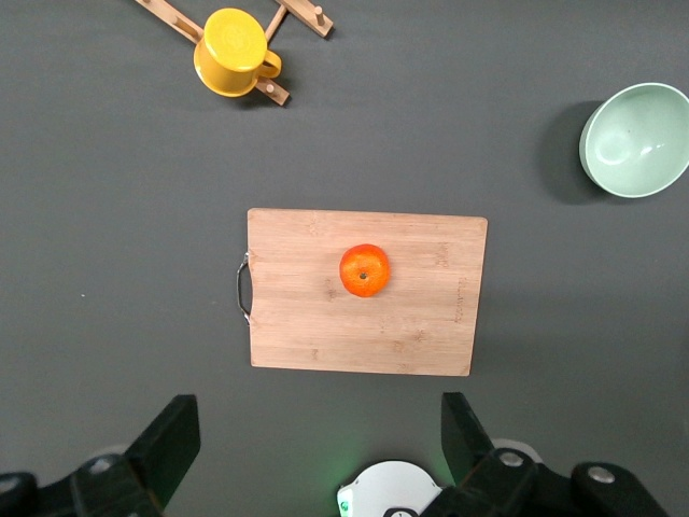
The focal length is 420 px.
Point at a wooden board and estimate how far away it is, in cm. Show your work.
Position in the image: (415, 327)
Endpoints: (252, 287), (478, 297)
Size in the image = √((478 - 252)² + (297 - 287)²) = 226 px
Actual size ≈ 32.5 cm
Distance = focal length × actual size / size in the image = 420 × 32.5 / 226 = 60.4 cm
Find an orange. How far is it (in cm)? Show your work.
Position in the image: (364, 264)
Endpoints: (364, 243), (364, 296)
Size in the image = 296 - 243 = 53 px
Actual size ≈ 6.9 cm
Distance = focal length × actual size / size in the image = 420 × 6.9 / 53 = 54.7 cm
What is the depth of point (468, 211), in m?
0.58
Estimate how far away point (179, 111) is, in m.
0.56
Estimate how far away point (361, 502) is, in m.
0.64
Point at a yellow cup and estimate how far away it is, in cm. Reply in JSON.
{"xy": [233, 56], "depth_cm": 44.2}
